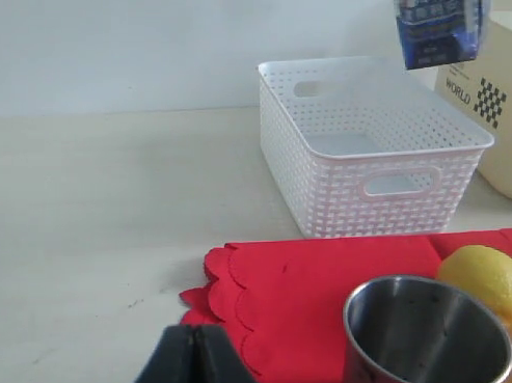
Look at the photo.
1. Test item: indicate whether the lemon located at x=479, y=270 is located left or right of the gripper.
right
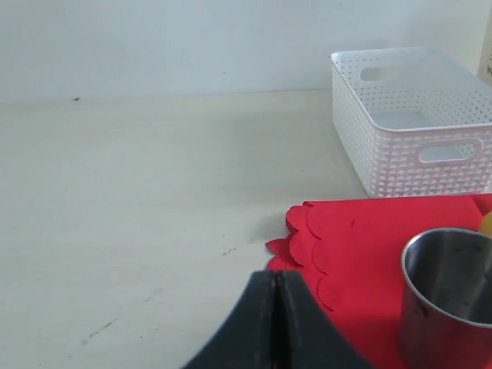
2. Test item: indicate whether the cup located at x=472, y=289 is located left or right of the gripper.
right
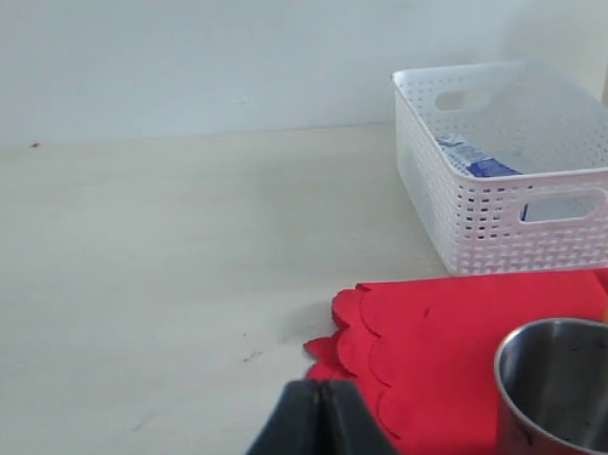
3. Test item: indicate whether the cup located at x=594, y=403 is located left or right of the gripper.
right
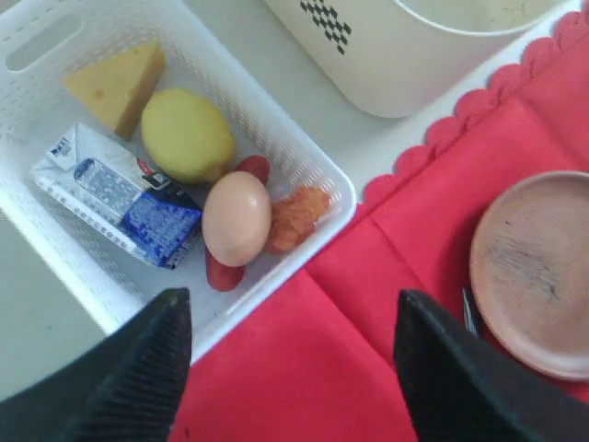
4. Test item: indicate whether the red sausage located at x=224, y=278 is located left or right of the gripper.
left
